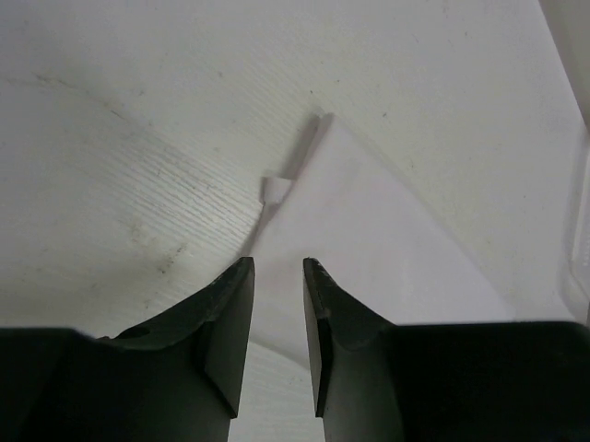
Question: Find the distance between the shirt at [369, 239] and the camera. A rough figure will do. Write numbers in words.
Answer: Two hundred seventy-eight millimetres.

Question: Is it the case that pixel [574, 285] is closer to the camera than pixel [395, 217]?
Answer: No.

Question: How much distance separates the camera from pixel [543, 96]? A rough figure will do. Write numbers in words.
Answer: Five hundred seventeen millimetres.

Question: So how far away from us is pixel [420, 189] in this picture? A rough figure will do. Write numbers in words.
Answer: Three hundred twenty-two millimetres.

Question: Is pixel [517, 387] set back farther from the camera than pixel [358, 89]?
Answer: No.

